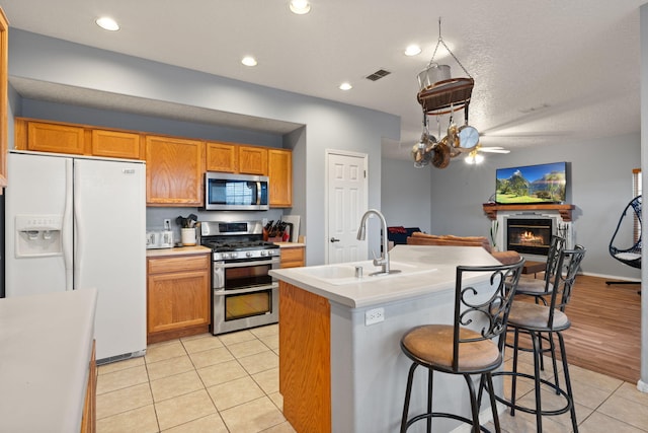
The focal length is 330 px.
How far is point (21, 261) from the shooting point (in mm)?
2520

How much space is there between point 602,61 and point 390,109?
230 cm

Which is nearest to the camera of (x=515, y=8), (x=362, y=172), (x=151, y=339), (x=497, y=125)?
(x=515, y=8)

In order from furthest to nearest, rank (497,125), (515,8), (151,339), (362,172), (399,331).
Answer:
(497,125), (362,172), (151,339), (515,8), (399,331)

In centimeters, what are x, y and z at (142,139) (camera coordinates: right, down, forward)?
(-193, -82, 347)

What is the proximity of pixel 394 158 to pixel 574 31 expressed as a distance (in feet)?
19.0

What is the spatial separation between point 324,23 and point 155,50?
5.20 ft

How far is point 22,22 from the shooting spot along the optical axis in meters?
2.54

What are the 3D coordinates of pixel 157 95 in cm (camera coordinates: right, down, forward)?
(-163, -118, 321)

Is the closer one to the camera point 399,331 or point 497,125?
point 399,331

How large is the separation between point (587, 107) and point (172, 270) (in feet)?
19.0

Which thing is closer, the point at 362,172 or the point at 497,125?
the point at 362,172

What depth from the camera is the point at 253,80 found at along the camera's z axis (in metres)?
3.63

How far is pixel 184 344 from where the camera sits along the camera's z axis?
129 inches

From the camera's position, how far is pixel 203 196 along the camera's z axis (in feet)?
12.6

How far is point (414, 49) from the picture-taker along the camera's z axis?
2.95 metres

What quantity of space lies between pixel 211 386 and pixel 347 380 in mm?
1482

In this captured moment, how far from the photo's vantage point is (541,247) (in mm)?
7062

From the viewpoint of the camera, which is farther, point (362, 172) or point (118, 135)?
point (362, 172)

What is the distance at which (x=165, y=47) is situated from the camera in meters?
2.92

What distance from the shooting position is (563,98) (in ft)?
13.9

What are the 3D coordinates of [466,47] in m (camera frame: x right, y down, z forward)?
(1.27, -1.51, 2.92)

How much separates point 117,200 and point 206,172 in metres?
1.12
